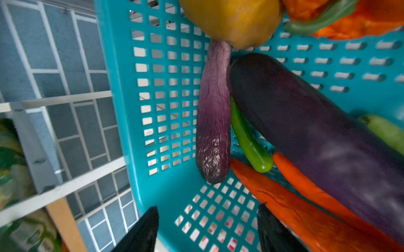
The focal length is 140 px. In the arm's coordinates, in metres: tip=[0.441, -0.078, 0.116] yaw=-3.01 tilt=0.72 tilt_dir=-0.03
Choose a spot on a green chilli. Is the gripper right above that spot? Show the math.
Green chilli: at (246, 141)
Where the gripper would land: (251, 161)
Gap right in the image ≈ -0.008 m
Gap up in the image ≈ 0.017 m
Image right, in the arm's axes = (cos(yaw), sin(yaw)) = (cos(-3.01), sin(-3.01)) = (-0.991, -0.131)
Image up, in the arm's axes = (-sin(yaw), cos(yaw)) = (0.131, -0.991)
Move = gap right × image right + gap up × image up = -0.008 × (-0.991, -0.131) + 0.017 × (0.131, -0.991) = (0.010, -0.016) m
New position = tip + move = (0.441, -0.078) + (0.010, -0.016) = (0.451, -0.094) m
Length of the move = √(0.010² + (-0.016)²) = 0.019 m
Lined up (within 0.02 m)? 0.019 < 0.02, so yes
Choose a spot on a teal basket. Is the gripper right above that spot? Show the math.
Teal basket: at (170, 196)
Where the gripper would land: (251, 161)
Gap right in the image ≈ -0.065 m
Gap up in the image ≈ -0.042 m
Image right, in the arm's axes = (cos(yaw), sin(yaw)) = (cos(-3.01), sin(-3.01)) = (-0.991, -0.131)
Image up, in the arm's axes = (-sin(yaw), cos(yaw)) = (0.131, -0.991)
Move = gap right × image right + gap up × image up = -0.065 × (-0.991, -0.131) + (-0.042) × (0.131, -0.991) = (0.059, 0.050) m
New position = tip + move = (0.441, -0.078) + (0.059, 0.050) = (0.500, -0.028) m
Length of the move = √(0.059² + 0.050²) = 0.077 m
Lined up (within 0.02 m)? 0.077 ≥ 0.02, so no
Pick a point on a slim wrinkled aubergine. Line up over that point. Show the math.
Slim wrinkled aubergine: at (215, 122)
Where the gripper would land: (251, 161)
Gap right in the image ≈ -0.033 m
Gap up in the image ≈ 0.038 m
Image right, in the arm's axes = (cos(yaw), sin(yaw)) = (cos(-3.01), sin(-3.01)) = (-0.991, -0.131)
Image up, in the arm's axes = (-sin(yaw), cos(yaw)) = (0.131, -0.991)
Move = gap right × image right + gap up × image up = -0.033 × (-0.991, -0.131) + 0.038 × (0.131, -0.991) = (0.038, -0.033) m
New position = tip + move = (0.441, -0.078) + (0.038, -0.033) = (0.479, -0.111) m
Length of the move = √(0.038² + (-0.033)²) = 0.050 m
Lined up before the move (within 0.02 m)? 0.050 ≥ 0.02, so no
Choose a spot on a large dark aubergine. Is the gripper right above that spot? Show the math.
Large dark aubergine: at (317, 130)
Where the gripper would land: (251, 161)
Gap right in the image ≈ 0.046 m
Gap up in the image ≈ 0.050 m
Image right, in the arm's axes = (cos(yaw), sin(yaw)) = (cos(-3.01), sin(-3.01)) = (-0.991, -0.131)
Image up, in the arm's axes = (-sin(yaw), cos(yaw)) = (0.131, -0.991)
Move = gap right × image right + gap up × image up = 0.046 × (-0.991, -0.131) + 0.050 × (0.131, -0.991) = (-0.039, -0.056) m
New position = tip + move = (0.441, -0.078) + (-0.039, -0.056) = (0.402, -0.134) m
Length of the move = √((-0.039)² + (-0.056)²) = 0.068 m
Lined up (within 0.02 m)? 0.068 ≥ 0.02, so no
